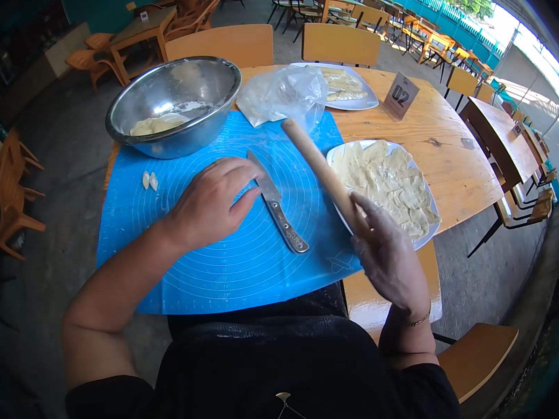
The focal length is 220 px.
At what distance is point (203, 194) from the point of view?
21.6 cm

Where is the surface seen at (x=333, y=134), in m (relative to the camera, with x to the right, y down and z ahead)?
(0.117, -0.160, 0.432)

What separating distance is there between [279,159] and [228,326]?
0.961ft

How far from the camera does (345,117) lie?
0.46m

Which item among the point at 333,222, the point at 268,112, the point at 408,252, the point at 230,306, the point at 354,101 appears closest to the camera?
the point at 408,252

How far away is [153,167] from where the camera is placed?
36.3 cm

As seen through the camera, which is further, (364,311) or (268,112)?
(364,311)

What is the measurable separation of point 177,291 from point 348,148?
39.3cm

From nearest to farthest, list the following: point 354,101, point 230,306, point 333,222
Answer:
point 230,306 < point 333,222 < point 354,101

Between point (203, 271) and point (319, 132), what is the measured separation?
0.35 meters

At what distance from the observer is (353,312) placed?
0.57 m

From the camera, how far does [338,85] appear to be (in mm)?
473

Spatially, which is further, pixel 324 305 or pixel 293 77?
pixel 324 305

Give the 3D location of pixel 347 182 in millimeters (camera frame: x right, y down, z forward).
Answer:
(125, -49, 377)

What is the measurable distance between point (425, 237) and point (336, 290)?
9.86 inches

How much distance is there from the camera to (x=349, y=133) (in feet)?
1.44

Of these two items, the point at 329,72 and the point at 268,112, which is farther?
the point at 329,72

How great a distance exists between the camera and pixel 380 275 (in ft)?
0.69

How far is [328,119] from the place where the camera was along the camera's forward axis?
45.0 cm

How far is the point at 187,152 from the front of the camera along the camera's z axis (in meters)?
0.36

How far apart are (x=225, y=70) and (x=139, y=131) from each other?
21.2 centimetres

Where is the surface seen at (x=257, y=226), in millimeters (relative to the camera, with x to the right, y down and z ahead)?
(-35, 26, 335)

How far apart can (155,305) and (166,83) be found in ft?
1.57
